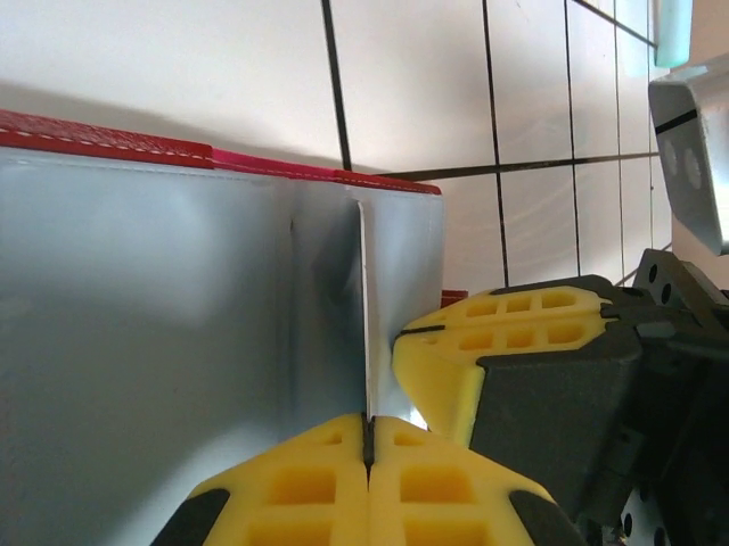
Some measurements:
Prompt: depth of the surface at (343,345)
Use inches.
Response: ~5.4 in.

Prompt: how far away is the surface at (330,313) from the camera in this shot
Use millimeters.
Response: ~135 mm.

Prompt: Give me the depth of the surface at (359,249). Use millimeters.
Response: ~137 mm.

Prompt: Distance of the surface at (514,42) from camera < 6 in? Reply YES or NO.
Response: NO.

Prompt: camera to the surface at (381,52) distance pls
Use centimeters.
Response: ~15.5 cm.

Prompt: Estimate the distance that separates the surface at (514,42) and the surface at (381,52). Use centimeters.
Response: ~10.4 cm.

